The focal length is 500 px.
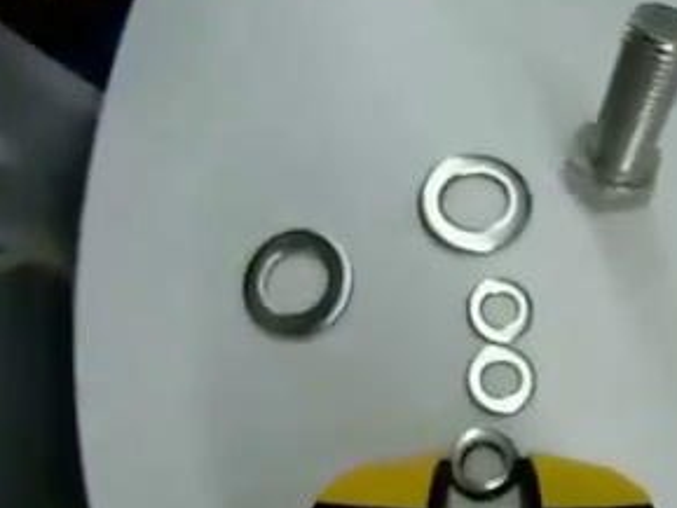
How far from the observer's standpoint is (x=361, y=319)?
0.146 m

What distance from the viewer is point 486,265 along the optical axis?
145mm

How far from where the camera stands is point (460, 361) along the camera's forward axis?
134 millimetres

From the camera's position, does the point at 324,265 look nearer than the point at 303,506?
No

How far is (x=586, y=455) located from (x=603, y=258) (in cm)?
6.0

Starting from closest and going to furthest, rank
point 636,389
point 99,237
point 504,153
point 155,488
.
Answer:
point 636,389, point 155,488, point 504,153, point 99,237

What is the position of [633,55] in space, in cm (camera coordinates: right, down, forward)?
(6.8, -4.9, 9.7)

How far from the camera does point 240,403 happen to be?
144 mm

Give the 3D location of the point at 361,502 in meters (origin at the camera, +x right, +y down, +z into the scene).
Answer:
(0.002, 0.045, 0.083)

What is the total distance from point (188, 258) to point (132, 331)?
0.108 ft

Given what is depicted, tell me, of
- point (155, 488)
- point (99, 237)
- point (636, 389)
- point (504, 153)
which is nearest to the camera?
point (636, 389)

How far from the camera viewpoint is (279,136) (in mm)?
186

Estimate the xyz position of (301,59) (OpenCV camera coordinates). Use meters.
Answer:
(-0.019, -0.083, 0.205)

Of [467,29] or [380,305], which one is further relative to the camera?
[467,29]

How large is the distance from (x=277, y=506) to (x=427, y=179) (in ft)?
0.370

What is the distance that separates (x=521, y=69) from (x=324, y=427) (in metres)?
0.149

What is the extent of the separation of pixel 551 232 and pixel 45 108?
0.234 metres

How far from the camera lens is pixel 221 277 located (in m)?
0.165

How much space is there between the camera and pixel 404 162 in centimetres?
16.8

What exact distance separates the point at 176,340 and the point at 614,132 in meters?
0.150

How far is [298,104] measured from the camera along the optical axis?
0.192 meters

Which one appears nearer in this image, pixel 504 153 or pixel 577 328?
pixel 577 328

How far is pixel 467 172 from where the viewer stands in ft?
0.522
